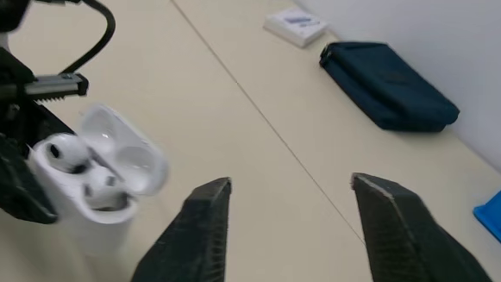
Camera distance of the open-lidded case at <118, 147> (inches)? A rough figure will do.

5

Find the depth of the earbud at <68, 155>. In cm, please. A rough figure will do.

13

